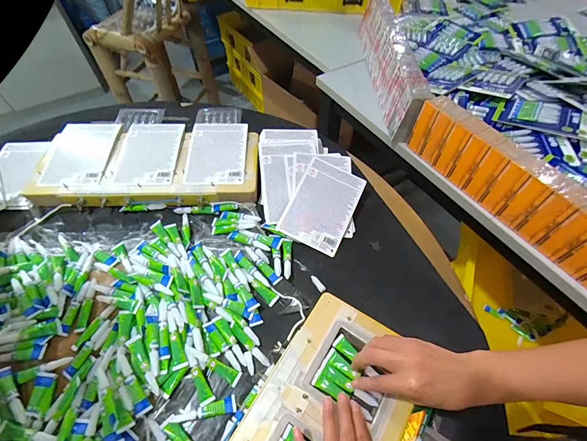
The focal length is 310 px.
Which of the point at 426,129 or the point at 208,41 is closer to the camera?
the point at 426,129

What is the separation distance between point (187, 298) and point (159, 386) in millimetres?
118

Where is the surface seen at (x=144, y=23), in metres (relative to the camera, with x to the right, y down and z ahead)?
(-0.709, -0.938, 1.478)

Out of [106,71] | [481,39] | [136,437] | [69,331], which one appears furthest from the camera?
[106,71]

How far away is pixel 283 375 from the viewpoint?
40.5cm

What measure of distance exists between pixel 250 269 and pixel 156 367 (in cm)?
18.9

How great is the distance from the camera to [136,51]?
1407mm

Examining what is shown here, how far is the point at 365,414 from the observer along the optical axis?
1.272 feet

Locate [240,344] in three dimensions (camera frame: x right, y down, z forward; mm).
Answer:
(-78, 180, 453)

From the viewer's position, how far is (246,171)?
604 mm

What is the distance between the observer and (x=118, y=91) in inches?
64.05

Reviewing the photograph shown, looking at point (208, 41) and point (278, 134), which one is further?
point (208, 41)

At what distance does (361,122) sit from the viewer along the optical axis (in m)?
0.79

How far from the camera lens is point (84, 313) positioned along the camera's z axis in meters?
0.47

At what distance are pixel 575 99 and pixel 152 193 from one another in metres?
0.92

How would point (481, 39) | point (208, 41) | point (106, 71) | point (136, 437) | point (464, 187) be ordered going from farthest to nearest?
point (208, 41), point (106, 71), point (481, 39), point (464, 187), point (136, 437)

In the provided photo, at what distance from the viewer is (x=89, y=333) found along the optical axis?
0.45 m

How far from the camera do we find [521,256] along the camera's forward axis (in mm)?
573

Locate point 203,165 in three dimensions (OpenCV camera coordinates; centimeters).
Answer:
(-17.6, -10.7, 60.7)

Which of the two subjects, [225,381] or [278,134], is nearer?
[225,381]

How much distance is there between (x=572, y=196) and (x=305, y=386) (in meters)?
0.48

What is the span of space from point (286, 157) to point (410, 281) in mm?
325

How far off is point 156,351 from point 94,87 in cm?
217.5
